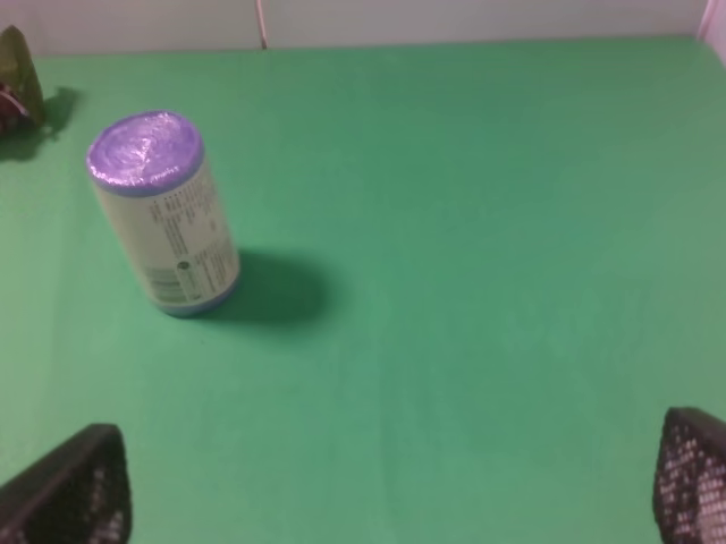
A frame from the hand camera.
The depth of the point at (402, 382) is 419 millimetres.
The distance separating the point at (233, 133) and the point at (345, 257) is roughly 167 millimetres.
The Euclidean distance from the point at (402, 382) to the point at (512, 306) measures 93 millimetres.
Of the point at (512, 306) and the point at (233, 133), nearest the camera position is the point at (512, 306).
